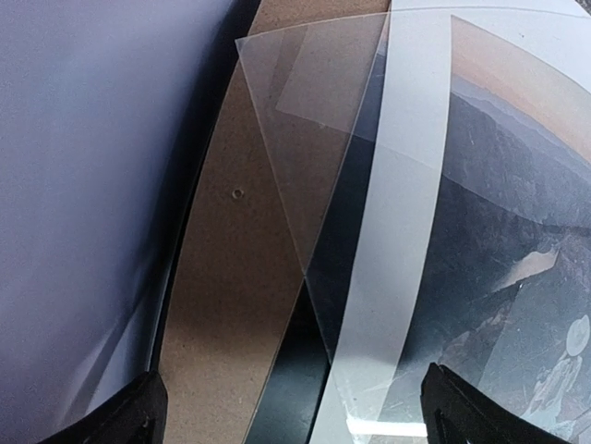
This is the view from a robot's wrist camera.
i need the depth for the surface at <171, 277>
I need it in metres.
The camera is 0.102 m from the surface at <171, 277>.
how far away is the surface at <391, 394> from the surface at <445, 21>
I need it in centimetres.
I'd say 14.5 cm.
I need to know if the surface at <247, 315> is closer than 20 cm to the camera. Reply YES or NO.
YES
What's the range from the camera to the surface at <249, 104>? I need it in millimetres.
96 mm or so.
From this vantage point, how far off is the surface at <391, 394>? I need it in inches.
Around 4.1 in.
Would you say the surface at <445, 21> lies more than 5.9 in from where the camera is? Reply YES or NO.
NO
